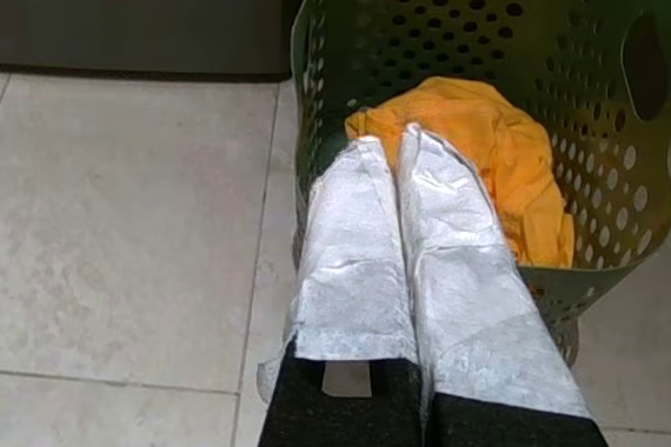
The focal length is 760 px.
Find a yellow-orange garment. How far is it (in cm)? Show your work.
Position in the image: (454, 107)
Endpoints: (398, 96), (572, 223)
Span in pixels = √((572 - 398)² + (223 - 96)²) = 215 px
Actual span ≈ 20.4 cm
Distance from the camera = focal length · actual span / span in pixels = 760 · 20.4 / 215 = 72.1 cm
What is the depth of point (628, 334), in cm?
83.0
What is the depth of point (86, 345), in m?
0.764
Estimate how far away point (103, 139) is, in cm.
91.6
